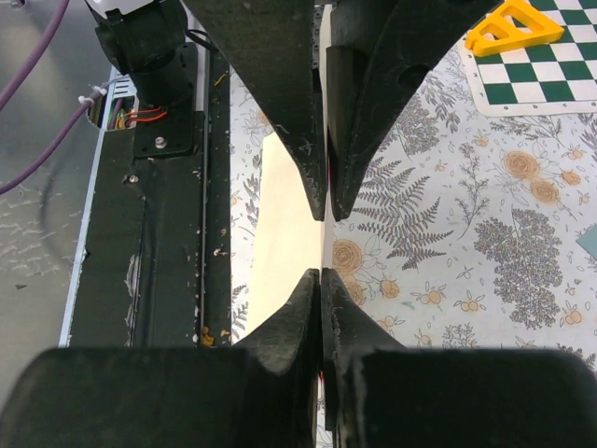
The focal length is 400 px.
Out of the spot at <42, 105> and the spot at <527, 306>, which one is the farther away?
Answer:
Farther: the spot at <42, 105>
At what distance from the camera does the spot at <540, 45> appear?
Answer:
It's 54.2 cm away.
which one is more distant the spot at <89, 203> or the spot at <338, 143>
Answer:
the spot at <89, 203>
